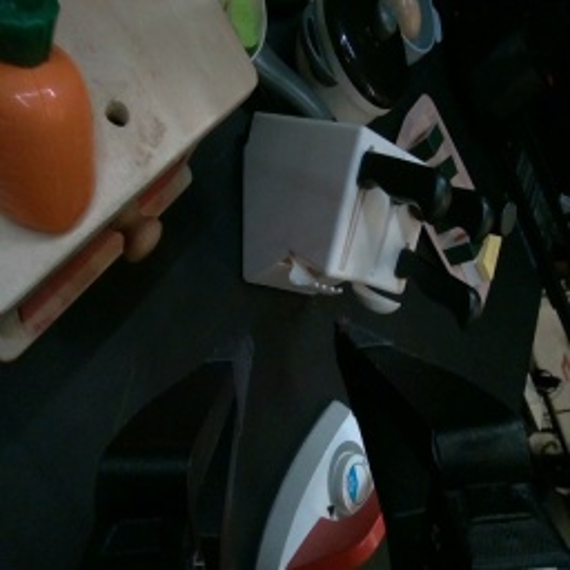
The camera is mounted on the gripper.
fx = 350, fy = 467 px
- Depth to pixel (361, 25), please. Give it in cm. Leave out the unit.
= 29.4
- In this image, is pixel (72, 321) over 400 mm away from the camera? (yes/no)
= no
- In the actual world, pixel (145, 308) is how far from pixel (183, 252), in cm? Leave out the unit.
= 4.0
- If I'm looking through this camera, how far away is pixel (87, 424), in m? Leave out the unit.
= 0.202
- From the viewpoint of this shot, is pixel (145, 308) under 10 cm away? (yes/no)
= no
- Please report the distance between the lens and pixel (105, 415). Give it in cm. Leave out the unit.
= 20.8
